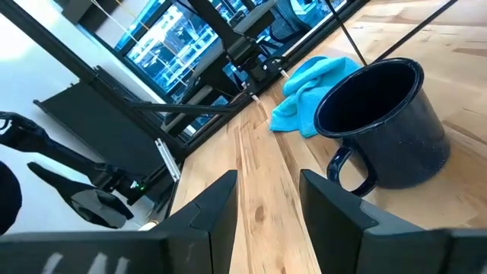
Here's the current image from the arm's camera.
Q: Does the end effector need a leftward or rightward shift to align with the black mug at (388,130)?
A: Right
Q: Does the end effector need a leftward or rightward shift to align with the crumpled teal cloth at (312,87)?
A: Right
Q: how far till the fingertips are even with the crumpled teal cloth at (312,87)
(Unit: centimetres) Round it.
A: 38 cm
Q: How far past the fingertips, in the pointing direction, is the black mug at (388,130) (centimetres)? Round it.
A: 9 cm
